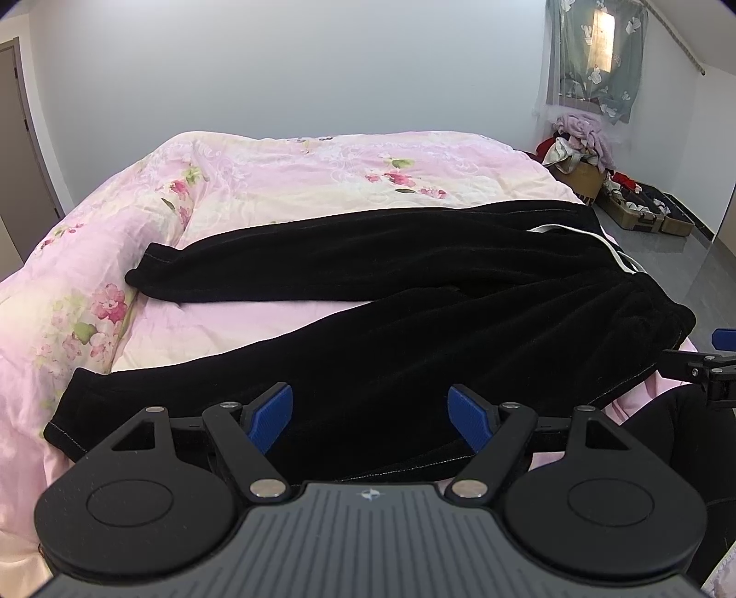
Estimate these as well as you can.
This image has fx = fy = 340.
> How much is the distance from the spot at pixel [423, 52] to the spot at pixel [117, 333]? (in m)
2.04
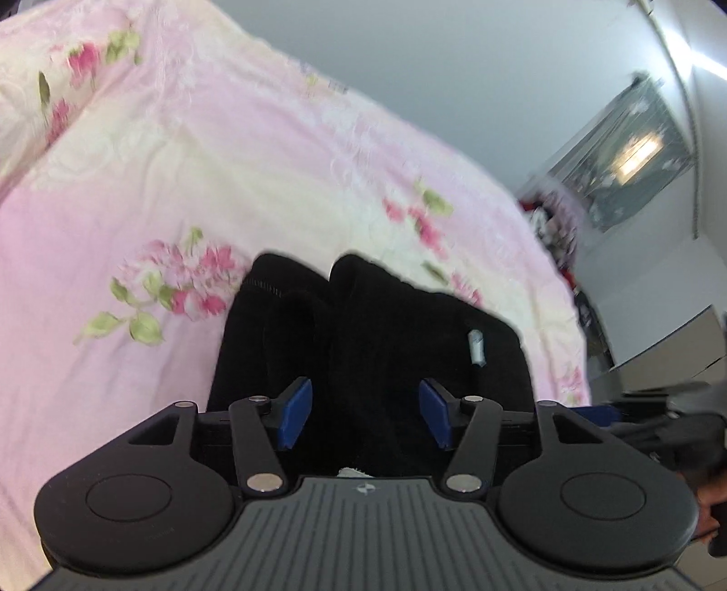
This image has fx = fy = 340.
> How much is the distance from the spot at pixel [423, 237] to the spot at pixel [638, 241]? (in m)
2.72
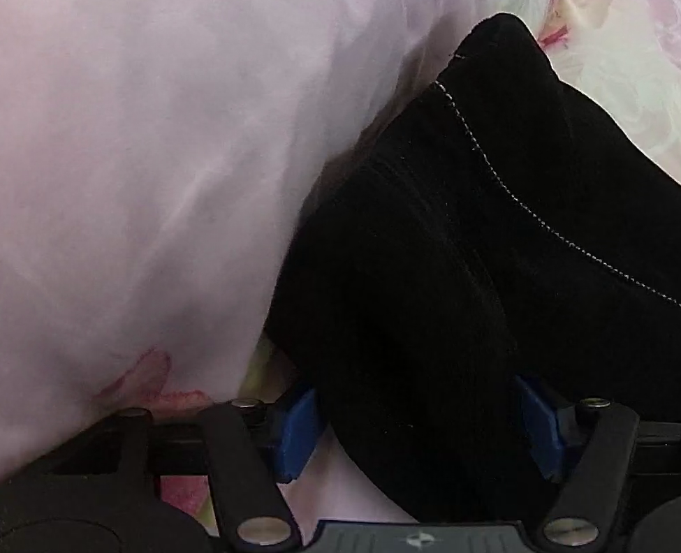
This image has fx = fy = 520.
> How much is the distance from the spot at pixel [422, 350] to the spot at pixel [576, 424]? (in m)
0.04
